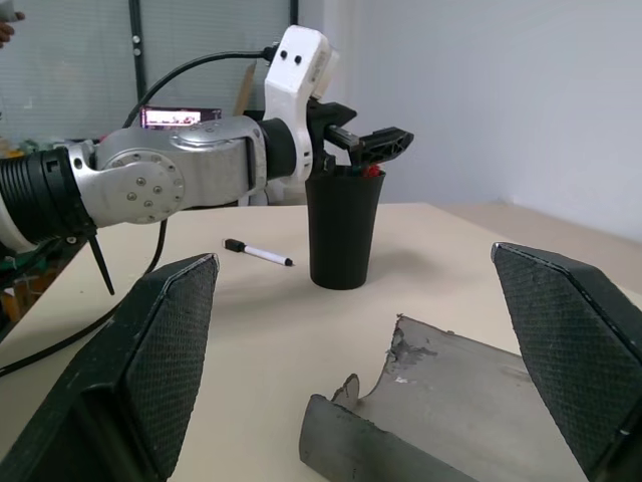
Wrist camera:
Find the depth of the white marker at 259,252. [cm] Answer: 47.9 cm
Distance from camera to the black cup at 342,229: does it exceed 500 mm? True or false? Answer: False
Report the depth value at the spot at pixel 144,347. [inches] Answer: 2.4 in
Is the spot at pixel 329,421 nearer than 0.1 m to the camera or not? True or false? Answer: False
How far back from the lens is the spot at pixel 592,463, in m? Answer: 0.067 m
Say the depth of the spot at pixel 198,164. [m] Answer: 0.260 m
